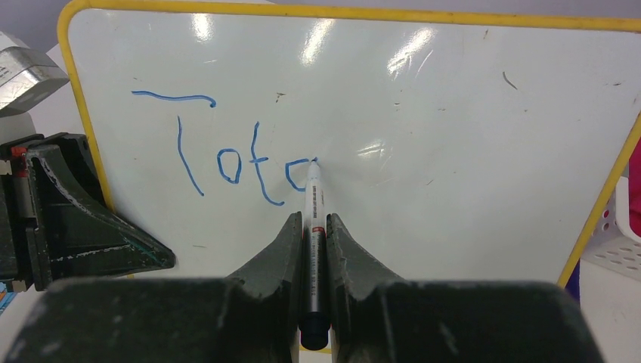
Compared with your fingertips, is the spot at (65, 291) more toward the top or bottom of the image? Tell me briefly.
The spot at (65, 291) is closer to the bottom edge than the fingertips.
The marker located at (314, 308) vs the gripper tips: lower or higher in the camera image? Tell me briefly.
In the camera image, the marker located at (314, 308) appears lower than the gripper tips.
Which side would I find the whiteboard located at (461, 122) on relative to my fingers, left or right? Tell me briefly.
For the whiteboard located at (461, 122), it's right.
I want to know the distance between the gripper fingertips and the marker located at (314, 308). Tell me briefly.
2.4 in, roughly.
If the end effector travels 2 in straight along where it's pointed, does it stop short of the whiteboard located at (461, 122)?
Yes.
